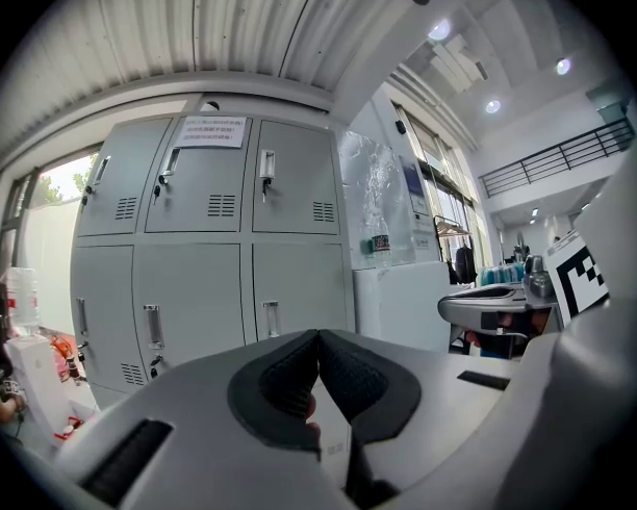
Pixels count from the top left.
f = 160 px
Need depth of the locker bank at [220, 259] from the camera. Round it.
0.34 m
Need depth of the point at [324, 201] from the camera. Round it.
0.48 m
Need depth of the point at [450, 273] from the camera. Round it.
1.39 m
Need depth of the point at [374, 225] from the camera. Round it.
0.60 m
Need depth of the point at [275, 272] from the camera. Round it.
0.39 m
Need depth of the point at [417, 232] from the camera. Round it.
1.38 m
